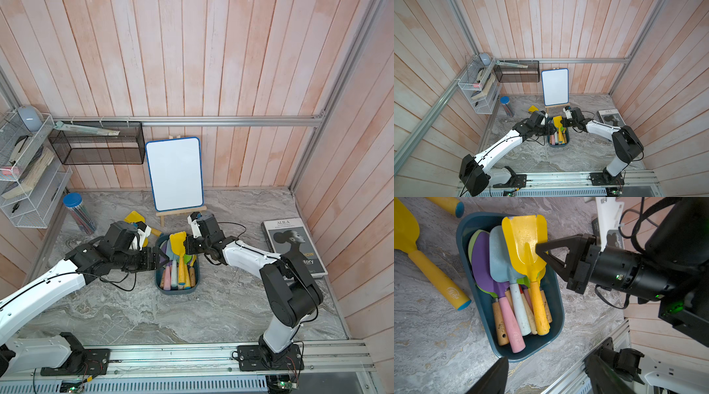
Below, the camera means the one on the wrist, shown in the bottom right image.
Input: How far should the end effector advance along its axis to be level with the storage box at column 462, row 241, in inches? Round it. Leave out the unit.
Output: 5
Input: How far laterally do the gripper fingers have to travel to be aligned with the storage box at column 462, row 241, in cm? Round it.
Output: left 13
